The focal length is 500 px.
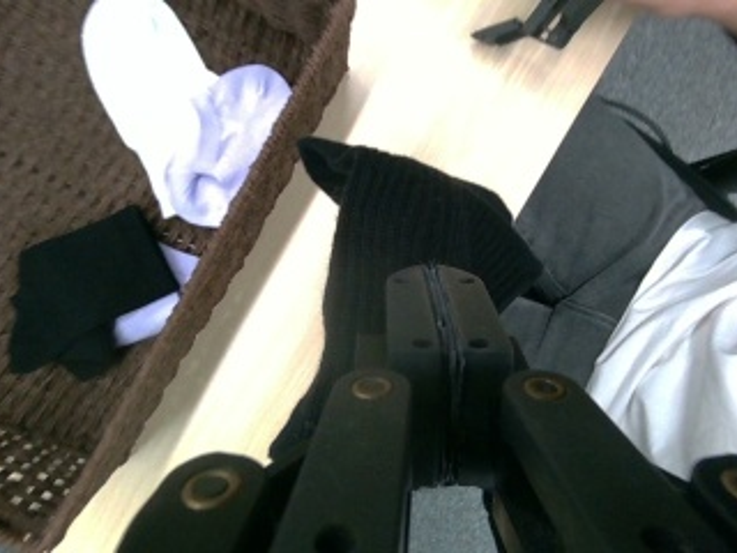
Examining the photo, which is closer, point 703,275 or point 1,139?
point 1,139

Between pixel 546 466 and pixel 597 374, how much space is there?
0.51m

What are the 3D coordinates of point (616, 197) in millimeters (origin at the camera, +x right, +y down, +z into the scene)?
(260, -84, 516)

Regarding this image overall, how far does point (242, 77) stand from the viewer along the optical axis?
0.38 metres

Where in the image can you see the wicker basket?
(289, 150)

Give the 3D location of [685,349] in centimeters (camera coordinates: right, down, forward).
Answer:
(31.1, 7.1, 47.9)

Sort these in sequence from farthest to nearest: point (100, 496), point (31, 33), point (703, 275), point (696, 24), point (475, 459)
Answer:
1. point (696, 24)
2. point (703, 275)
3. point (100, 496)
4. point (31, 33)
5. point (475, 459)

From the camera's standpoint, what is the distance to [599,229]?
1.726 feet

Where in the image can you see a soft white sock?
[180,118]

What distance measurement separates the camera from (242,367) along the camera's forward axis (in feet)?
1.39

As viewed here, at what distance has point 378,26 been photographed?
406 millimetres

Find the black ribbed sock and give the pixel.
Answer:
(408, 220)

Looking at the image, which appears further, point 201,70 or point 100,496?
point 100,496

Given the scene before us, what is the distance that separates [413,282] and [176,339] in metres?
0.26

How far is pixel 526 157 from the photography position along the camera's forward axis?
43.2 centimetres

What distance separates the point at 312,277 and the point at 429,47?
215mm

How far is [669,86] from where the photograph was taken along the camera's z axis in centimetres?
113.5

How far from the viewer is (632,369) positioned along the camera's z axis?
1.622 ft

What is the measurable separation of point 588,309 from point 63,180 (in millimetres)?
513

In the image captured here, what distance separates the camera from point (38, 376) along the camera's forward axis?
1.310 feet
